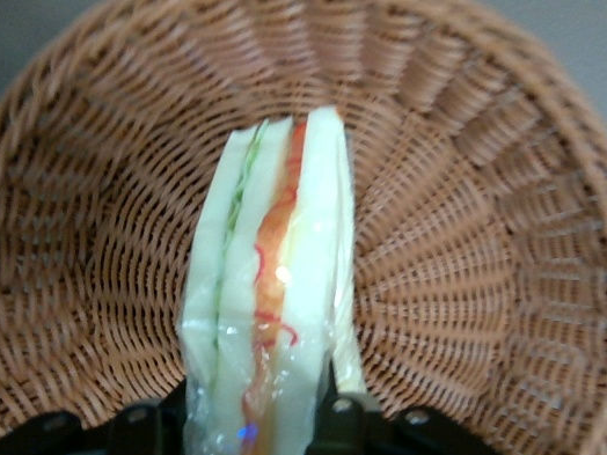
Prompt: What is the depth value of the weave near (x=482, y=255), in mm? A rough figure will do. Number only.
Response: 215

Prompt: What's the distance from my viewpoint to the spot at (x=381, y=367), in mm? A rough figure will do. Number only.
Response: 227

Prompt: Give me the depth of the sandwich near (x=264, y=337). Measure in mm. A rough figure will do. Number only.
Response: 137

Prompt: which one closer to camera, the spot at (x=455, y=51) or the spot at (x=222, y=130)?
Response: spot at (x=455, y=51)

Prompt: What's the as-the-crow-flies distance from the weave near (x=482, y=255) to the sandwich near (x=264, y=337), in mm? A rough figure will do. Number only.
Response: 128

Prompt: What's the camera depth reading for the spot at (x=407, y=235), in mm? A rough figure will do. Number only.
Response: 216

